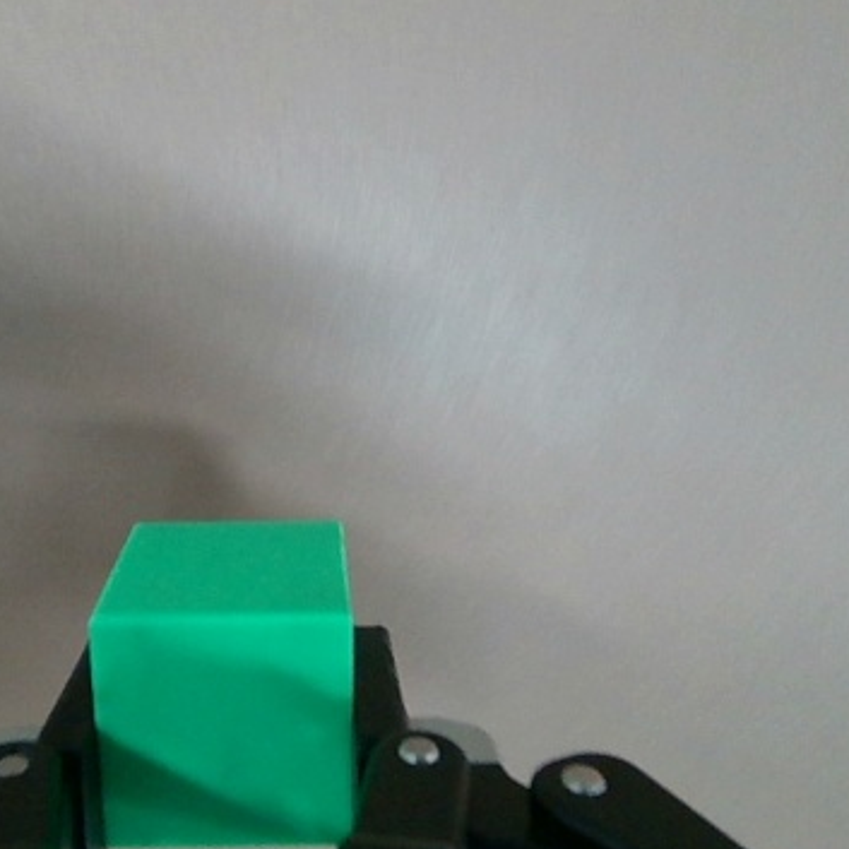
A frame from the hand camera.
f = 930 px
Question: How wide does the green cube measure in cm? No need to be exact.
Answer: 4

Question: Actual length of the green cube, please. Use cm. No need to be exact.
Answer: 5

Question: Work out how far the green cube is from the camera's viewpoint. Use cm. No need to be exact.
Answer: 13

